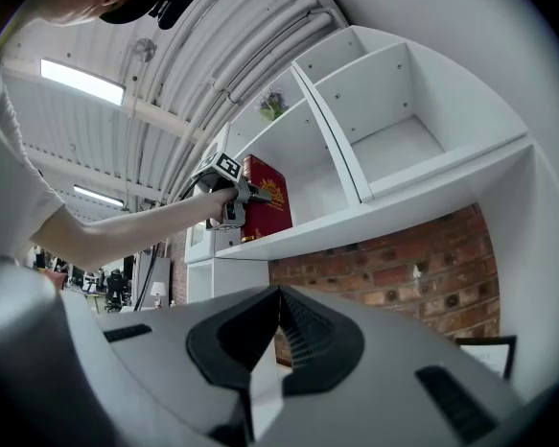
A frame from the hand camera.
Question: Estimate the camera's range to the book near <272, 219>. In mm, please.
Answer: 397 mm

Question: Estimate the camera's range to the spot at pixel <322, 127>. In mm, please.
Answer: 233 mm

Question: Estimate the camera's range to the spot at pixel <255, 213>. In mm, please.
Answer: 355 mm

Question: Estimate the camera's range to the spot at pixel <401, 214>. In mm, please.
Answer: 191 mm

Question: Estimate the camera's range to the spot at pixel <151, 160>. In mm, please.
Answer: 1797 mm

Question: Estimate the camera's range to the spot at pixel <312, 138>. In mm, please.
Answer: 400 mm

